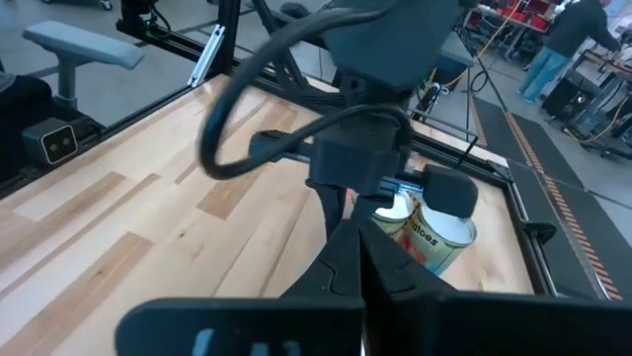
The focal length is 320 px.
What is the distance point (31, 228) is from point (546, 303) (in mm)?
483

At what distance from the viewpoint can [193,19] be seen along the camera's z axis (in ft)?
10.68

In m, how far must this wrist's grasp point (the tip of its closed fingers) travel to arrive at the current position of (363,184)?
0.11

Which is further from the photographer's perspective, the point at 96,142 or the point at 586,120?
the point at 586,120

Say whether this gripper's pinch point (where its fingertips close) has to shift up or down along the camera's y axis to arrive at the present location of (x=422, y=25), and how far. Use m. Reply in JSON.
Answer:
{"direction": "up", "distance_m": 0.096}

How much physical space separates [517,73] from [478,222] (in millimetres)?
5580

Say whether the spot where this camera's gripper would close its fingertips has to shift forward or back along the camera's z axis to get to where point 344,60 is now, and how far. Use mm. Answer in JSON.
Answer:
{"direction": "forward", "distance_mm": 60}

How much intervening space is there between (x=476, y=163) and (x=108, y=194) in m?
0.77

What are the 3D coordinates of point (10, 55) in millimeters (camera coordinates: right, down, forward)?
(-2014, -812, 2083)

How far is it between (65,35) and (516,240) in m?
1.17

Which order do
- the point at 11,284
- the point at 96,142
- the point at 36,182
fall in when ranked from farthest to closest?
the point at 96,142, the point at 36,182, the point at 11,284

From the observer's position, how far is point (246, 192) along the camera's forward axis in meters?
0.51

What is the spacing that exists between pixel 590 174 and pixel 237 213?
448.3 centimetres

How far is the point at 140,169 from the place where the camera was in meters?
0.48

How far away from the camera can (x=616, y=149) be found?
411.4 centimetres

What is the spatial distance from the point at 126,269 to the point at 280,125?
1.368 ft

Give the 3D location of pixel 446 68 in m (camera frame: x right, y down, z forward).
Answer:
(0.459, -0.402, 1.153)

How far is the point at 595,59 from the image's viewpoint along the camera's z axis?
163.58 inches

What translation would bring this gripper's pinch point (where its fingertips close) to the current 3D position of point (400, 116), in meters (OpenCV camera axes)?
(0.048, -0.065, 0.121)

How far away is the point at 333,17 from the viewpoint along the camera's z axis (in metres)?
0.15

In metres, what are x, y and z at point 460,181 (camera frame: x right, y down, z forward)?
(0.109, 0.001, 0.247)

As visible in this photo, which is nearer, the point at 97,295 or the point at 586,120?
the point at 97,295

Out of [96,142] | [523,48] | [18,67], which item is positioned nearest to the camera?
[96,142]

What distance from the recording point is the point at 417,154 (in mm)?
766

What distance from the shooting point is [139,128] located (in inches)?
21.55

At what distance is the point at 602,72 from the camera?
13.541 ft

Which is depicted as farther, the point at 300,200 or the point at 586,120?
the point at 586,120
